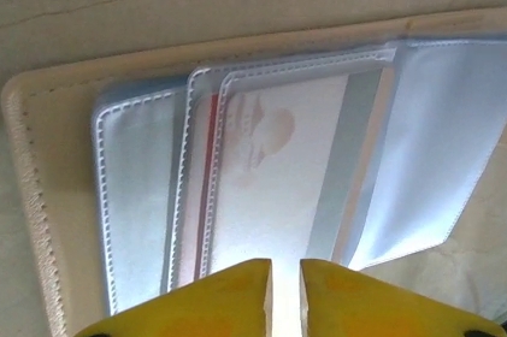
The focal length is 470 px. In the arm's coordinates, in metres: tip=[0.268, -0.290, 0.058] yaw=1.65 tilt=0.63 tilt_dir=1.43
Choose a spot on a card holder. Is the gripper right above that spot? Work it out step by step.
Card holder: at (444, 128)
Spot straight below the gripper: (203, 187)
Gap right in the image ≈ 0.092 m
Gap up in the image ≈ -0.018 m (as if seen from straight overhead; perspective puts the point's pixel above the landing spot)
Image right, in the arm's axes = (cos(yaw), sin(yaw)) = (cos(1.65), sin(1.65)) = (-0.079, 0.997)
Image up, in the arm's axes = (-sin(yaw), cos(yaw)) = (-0.997, -0.079)
Move = gap right × image right + gap up × image up = 0.092 × (-0.079, 0.997) + (-0.018) × (-0.997, -0.079) = (0.011, 0.093) m
Goal = tip + move = (0.268, -0.290) + (0.011, 0.093) = (0.279, -0.197) m
Length of the move = √(0.011² + 0.093²) = 0.094 m
Lined up (within 0.02 m)? 0.094 ≥ 0.02, so no
